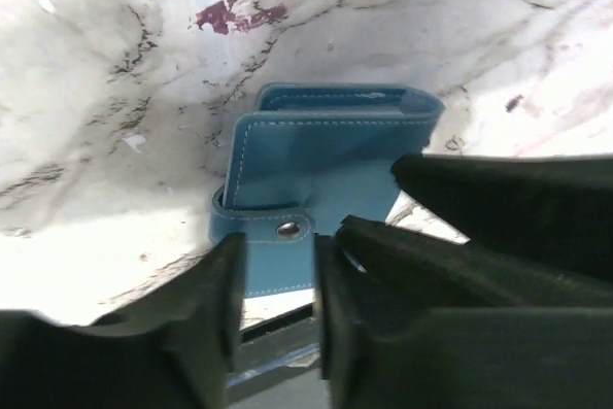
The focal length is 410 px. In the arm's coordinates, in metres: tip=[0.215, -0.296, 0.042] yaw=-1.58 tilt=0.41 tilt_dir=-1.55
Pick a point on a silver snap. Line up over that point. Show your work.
Silver snap: at (288, 229)
Where the gripper would land: (271, 226)
Gap right in the picture ≈ 0.008 m
Gap up in the picture ≈ -0.006 m
Picture right, in the arm's axes = (cos(yaw), sin(yaw)) = (cos(-1.58), sin(-1.58)) = (-0.009, -1.000)
Picture up, in the arm's axes = (-sin(yaw), cos(yaw)) = (1.000, -0.009)
Move = gap right × picture right + gap up × picture up = 0.008 × (-0.009, -1.000) + (-0.006) × (1.000, -0.009) = (-0.006, -0.008) m
New position = tip + move = (0.215, -0.296) + (-0.006, -0.008) = (0.209, -0.304) m
Length of the move = √((-0.006)² + (-0.008)²) = 0.010 m
Lined up before the move (within 0.02 m)? 0.010 < 0.02, so yes
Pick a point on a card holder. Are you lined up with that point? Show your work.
Card holder: at (313, 154)
Where the gripper would land: (271, 226)
Gap right in the picture ≈ 0.018 m
Gap up in the picture ≈ 0.030 m
Picture right, in the arm's axes = (cos(yaw), sin(yaw)) = (cos(-1.58), sin(-1.58)) = (-0.009, -1.000)
Picture up, in the arm's axes = (-sin(yaw), cos(yaw)) = (1.000, -0.009)
Move = gap right × picture right + gap up × picture up = 0.018 × (-0.009, -1.000) + 0.030 × (1.000, -0.009) = (0.030, -0.018) m
New position = tip + move = (0.215, -0.296) + (0.030, -0.018) = (0.245, -0.314) m
Length of the move = √(0.030² + (-0.018)²) = 0.035 m
Lined up (within 0.02 m)? 0.035 ≥ 0.02, so no
